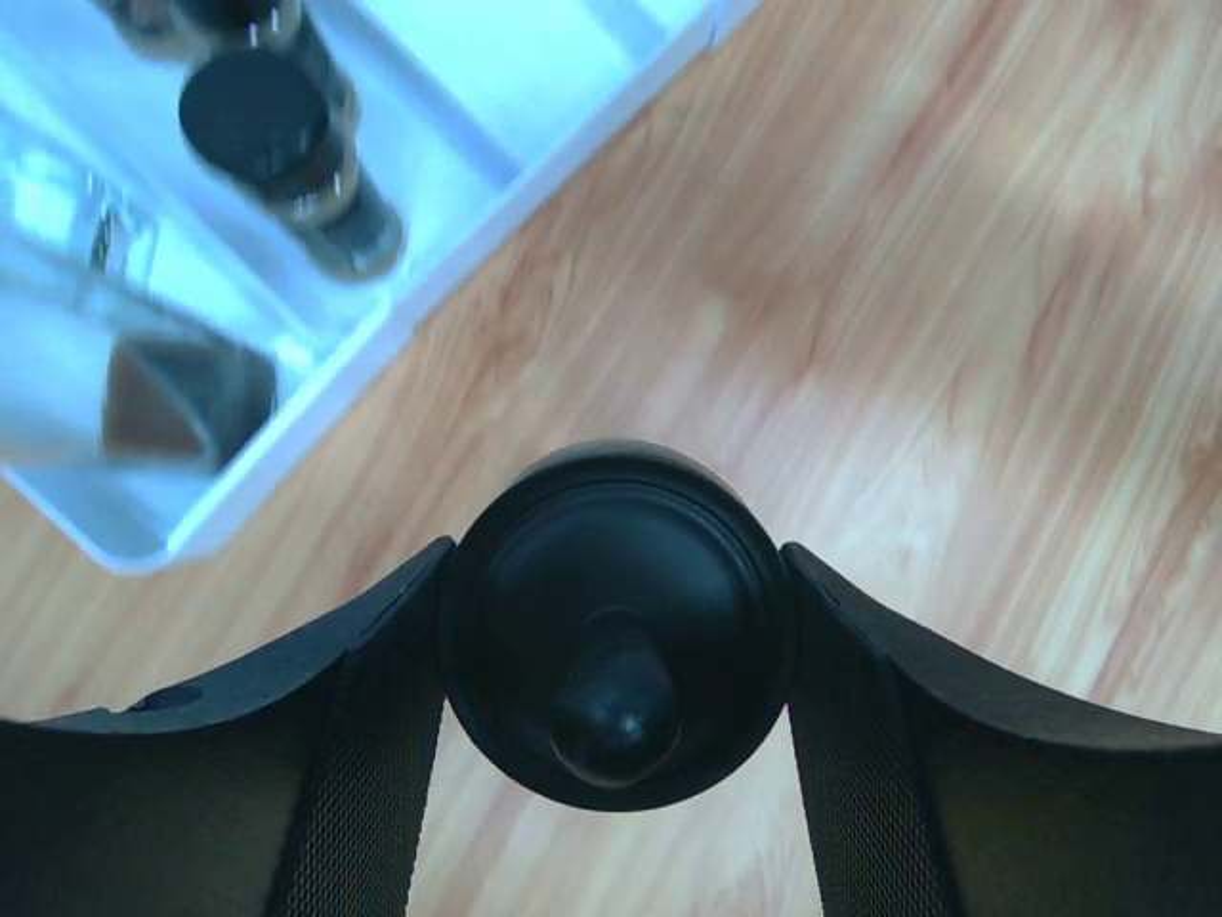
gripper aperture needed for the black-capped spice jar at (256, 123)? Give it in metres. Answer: 0.033 meters.
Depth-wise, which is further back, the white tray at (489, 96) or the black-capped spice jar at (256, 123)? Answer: The white tray.
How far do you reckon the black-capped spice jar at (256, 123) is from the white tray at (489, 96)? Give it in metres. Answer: 0.135 meters.
